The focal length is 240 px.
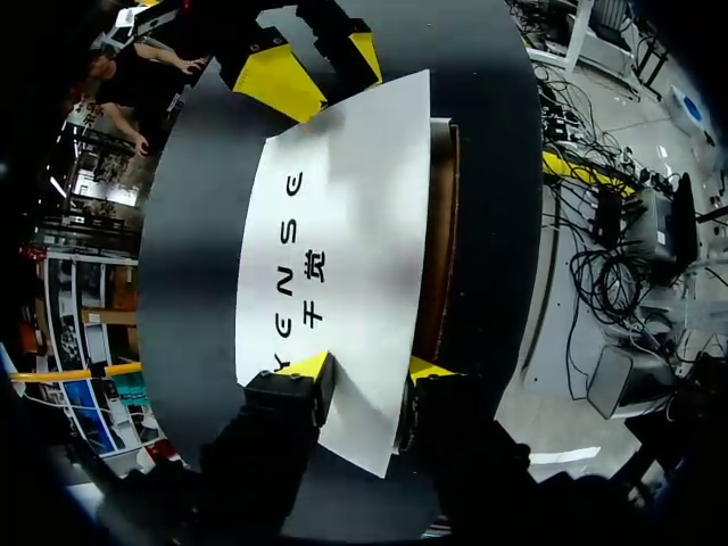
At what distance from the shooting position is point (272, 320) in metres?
0.130

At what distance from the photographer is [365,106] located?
0.322ft

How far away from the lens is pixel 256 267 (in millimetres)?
141

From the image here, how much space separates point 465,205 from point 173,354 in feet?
1.446

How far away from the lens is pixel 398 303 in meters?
0.087

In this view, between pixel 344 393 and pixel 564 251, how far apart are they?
877mm

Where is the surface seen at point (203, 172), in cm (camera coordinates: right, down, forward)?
(-22.7, -13.3, 26.0)

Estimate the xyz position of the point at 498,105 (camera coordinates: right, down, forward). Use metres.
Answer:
(0.104, -0.126, 0.134)

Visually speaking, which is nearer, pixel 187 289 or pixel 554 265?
pixel 187 289

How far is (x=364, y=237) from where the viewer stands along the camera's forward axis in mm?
97

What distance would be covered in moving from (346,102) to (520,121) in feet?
0.432

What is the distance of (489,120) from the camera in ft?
0.450

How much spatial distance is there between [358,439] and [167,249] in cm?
39.0

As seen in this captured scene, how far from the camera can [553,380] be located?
594mm

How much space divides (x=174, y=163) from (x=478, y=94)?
0.493 m

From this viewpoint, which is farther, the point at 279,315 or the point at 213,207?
the point at 213,207

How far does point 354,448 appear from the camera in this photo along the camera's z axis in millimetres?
96

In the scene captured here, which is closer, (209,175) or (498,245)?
(498,245)

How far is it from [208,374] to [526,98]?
0.442 metres

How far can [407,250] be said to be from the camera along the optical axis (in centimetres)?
8.7

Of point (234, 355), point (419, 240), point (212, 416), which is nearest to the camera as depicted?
point (419, 240)

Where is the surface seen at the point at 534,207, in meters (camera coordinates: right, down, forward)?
(0.111, -0.040, 0.127)

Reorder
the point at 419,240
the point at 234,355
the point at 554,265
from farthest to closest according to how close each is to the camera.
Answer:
the point at 554,265
the point at 234,355
the point at 419,240
